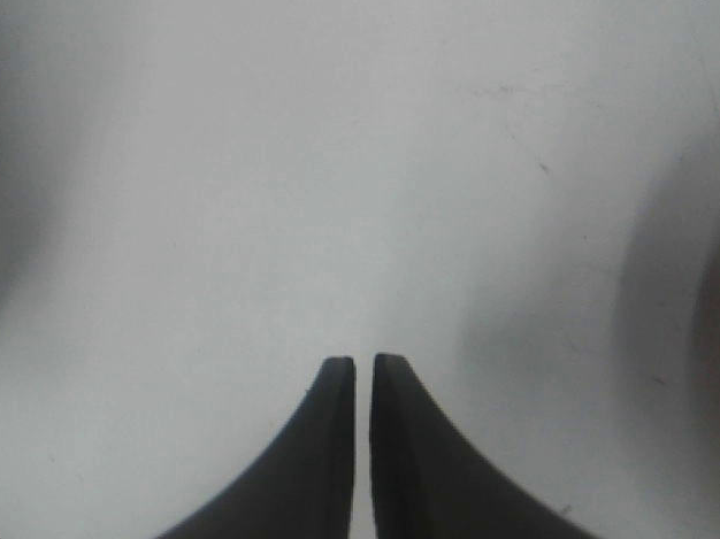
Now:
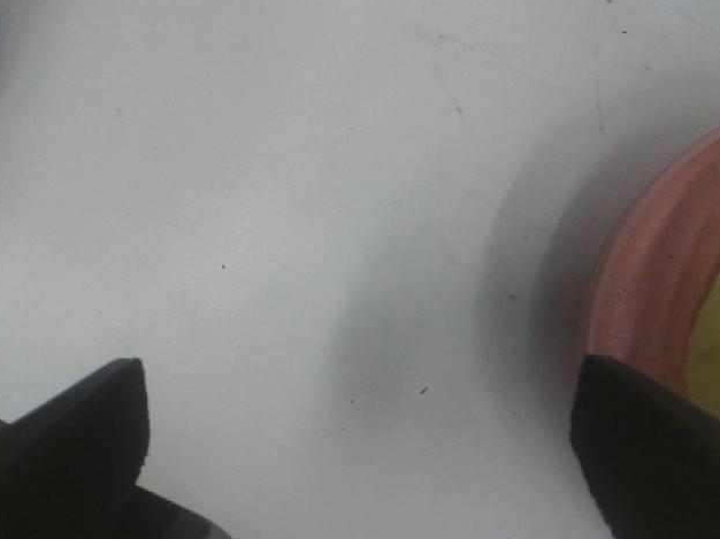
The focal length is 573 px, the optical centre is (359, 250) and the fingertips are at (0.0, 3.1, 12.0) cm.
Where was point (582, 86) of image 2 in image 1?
[695, 107]
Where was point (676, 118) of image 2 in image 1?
out of view
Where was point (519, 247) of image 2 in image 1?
[655, 318]
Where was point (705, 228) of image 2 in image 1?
out of view
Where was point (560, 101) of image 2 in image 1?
[671, 131]
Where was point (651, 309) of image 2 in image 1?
out of view
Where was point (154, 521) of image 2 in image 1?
out of view
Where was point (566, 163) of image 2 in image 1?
[696, 204]
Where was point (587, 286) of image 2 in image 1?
out of view
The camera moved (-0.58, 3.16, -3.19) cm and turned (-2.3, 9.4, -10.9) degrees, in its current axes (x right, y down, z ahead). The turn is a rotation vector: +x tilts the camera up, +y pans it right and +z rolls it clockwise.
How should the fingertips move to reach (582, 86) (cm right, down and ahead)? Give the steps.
In image 1: (695, 107)
Lens distortion: small
Corrected for the turn = (695, 107) rotated by (2.3, -9.4, 10.9) degrees = (602, 148)
Disparity in y = 148 − 86 = 62 px
Pixels from centre = 148 − 250 = -102 px
Depth = (focal length × move down − pixels from centre × move ahead) / disparity = (573 × 3.16 − (-102) × (-3.19)) / 62 = (1810.68 − 325.38) / 62 = 1485.3 / 62 = 24.0 cm
Right of the camera = (x − centre x) × depth / focal length = (582 − 359) × 24.0 / 573 = 9.3 cm
Down from the camera = (y − centre y) × depth / focal length = (86 − 250) × 24.0 / 573 = -6.9 cm
From the fingertips = (right, down, depth) − fingertips = (9.3, -6.9, 24.0) − (0.0, 3.1, 12.0) = (9.3, -10.0, 12.0) cm
Is that point where the fingertips would close? no
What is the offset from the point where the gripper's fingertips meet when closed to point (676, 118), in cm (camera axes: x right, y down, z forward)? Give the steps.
In image 1: out of view, so can't triangulate
Depth by eye ≈ 24.2 cm
Right of the camera ≈ 13.2 cm
Down from the camera ≈ -5.5 cm
From the fingertips = (right, down, depth) − fingertips = (13.2, -5.5, 24.2) − (0.0, 3.1, 12.0) = (13.2, -8.6, 12.2) cm
Is that point where the fingertips would close? no
